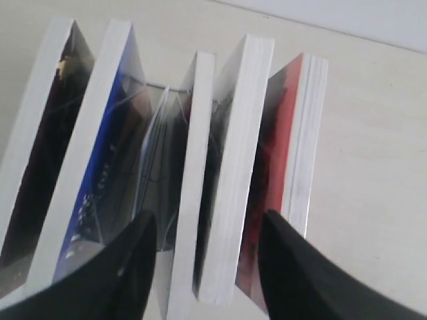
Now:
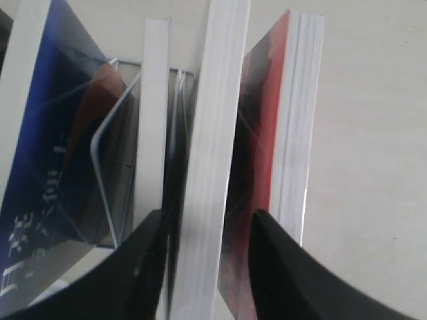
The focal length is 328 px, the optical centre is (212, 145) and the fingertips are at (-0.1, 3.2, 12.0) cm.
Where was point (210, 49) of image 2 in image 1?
[242, 80]
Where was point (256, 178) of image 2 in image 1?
[270, 187]
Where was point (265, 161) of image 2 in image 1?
[279, 171]
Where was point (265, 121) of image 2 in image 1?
[279, 137]
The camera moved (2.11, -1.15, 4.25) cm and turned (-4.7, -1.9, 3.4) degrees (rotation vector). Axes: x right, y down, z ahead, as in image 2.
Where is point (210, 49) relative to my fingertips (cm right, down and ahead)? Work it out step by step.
Match in image 1: (242, 80)
Lens distortion: small
Corrected for the turn = (242, 80) rotated by (4.7, 1.9, -3.4) degrees = (249, 49)
Disparity in x = 249 - 210 = 39 px
Pixels from centre = 249 - 212 = 37 px
Depth = (focal length × move right - pixels from centre × move ahead) / disparity = (328 × 2.11 - 37 × 4.25) / 39 = (692.08 - 157.25) / 39 = 534.83 / 39 = 13.7 cm
Right of the camera = (x - centre x) × depth / focal length = (210 - 212) × 13.7 / 328 = -0.1 cm
Down from the camera = (y - centre y) × depth / focal length = (49 - 145) × 13.7 / 328 = -4.0 cm
From the fingertips = (right, down, depth) - fingertips = (-0.1, -4.0, 13.7) - (-0.1, 3.2, 12.0) = (0.0, -7.2, 1.7) cm
Between the fingers? no
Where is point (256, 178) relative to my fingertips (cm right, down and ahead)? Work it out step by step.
Match in image 1: (270, 187)
Lens distortion: small
Corrected for the turn = (270, 187) rotated by (4.7, 1.9, -3.4) degrees = (282, 156)
Disparity in x = 282 - 256 = 26 px
Pixels from centre = 282 - 212 = 70 px
Depth = (focal length × move right - pixels from centre × move ahead) / disparity = (328 × 2.11 - 70 × 4.25) / 26 = (692.08 - 297.5) / 26 = 394.58 / 26 = 15.2 cm
Right of the camera = (x - centre x) × depth / focal length = (256 - 212) × 15.2 / 328 = 2.0 cm
Down from the camera = (y - centre y) × depth / focal length = (178 - 145) × 15.2 / 328 = 1.5 cm
From the fingertips = (right, down, depth) - fingertips = (2.0, 1.5, 15.2) - (-0.1, 3.2, 12.0) = (2.1, -1.7, 3.2) cm
Between the fingers? no
